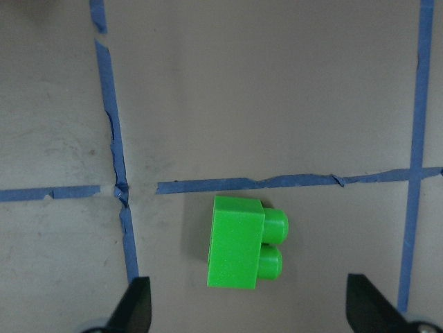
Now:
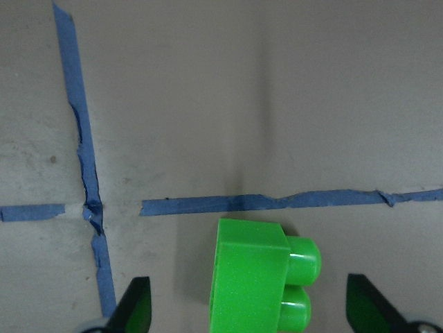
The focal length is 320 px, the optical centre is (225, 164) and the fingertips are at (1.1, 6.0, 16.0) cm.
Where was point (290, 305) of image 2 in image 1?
[266, 258]
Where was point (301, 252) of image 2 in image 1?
[274, 219]
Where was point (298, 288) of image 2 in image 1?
[273, 247]
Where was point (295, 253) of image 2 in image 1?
[269, 219]
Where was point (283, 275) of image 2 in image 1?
[260, 235]
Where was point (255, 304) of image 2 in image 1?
[240, 256]
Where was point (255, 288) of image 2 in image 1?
[240, 245]
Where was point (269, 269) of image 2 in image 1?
[250, 231]
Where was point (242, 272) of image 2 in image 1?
[231, 233]
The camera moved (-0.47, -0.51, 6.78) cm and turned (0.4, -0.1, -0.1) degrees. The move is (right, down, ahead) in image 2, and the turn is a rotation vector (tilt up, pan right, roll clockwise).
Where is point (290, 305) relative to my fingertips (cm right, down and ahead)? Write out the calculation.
Match in image 1: (266, 258)
Lens distortion: small
Corrected for the turn = (266, 258) rotated by (-0.4, 0.1, 0.1) degrees = (266, 261)
Parallax in y = 261 - 305 = -44 px
Pixels from centre = 261 - 164 = 97 px
Depth = (focal length * move down - pixels from centre * move ahead) / parallax = (320 * (-0.51) - 97 * 6.78) / (-44) = (-163.2 - 657.66) / (-44) = -820.86 / (-44) = 18.7 cm
Right of the camera = (x - centre x) * depth / focal length = (290 - 225) * 18.7 / 320 = 3.8 cm
Down from the camera = (y - centre y) * depth / focal length = (305 - 164) * 18.7 / 320 = 8.2 cm
From the fingertips = (right, down, depth) - fingertips = (3.8, 8.2, 18.7) - (1.1, 6.0, 16.0) = (2.7, 2.2, 2.7) cm
Would the fingertips close on that exact spot? no
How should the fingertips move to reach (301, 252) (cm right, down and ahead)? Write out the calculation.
Match in image 1: (274, 219)
Lens distortion: small
Corrected for the turn = (274, 219) rotated by (-0.4, 0.1, 0.1) degrees = (275, 221)
Parallax in y = 221 - 252 = -31 px
Pixels from centre = 221 - 164 = 57 px
Depth = (focal length * move down - pixels from centre * move ahead) / parallax = (320 * (-0.51) - 57 * 6.78) / (-31) = (-163.2 - 386.46) / (-31) = -549.66 / (-31) = 17.7 cm
Right of the camera = (x - centre x) * depth / focal length = (301 - 225) * 17.7 / 320 = 4.2 cm
Down from the camera = (y - centre y) * depth / focal length = (252 - 164) * 17.7 / 320 = 4.9 cm
From the fingertips = (right, down, depth) - fingertips = (4.2, 4.9, 17.7) - (1.1, 6.0, 16.0) = (3.1, -1.1, 1.7) cm
Would the fingertips close on that exact spot? no
